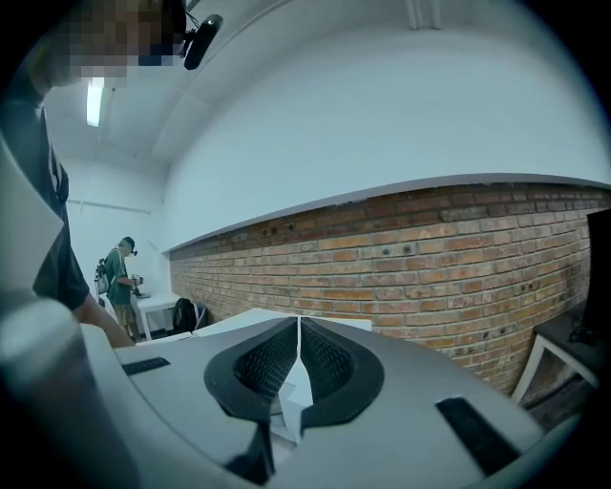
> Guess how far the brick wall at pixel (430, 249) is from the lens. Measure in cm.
46.4 cm.
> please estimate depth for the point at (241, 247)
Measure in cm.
95.1 cm.
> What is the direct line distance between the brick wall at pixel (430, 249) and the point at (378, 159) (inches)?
15.7 in.
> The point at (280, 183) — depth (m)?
0.634 m.
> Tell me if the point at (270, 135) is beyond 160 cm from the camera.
No.
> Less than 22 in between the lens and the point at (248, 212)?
No.
